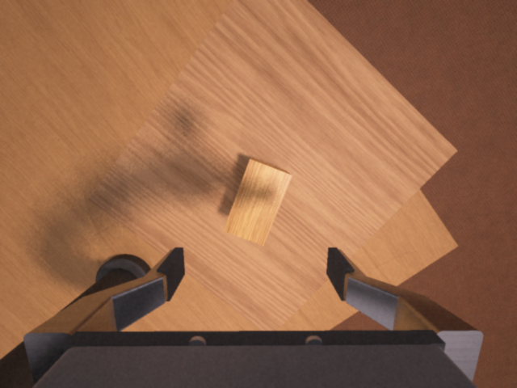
How far does the block located at (258, 201) sit from the gripper fingertips? I need it in inches. 6.0
How far does point (81, 209) sit from the gripper fingertips? I need it in inches. 14.7
How far does point (248, 42) sit from the gripper fingertips? I need it in inches. 12.5
How far does point (96, 139) sit from the gripper fingertips? I need it in inches. 13.9
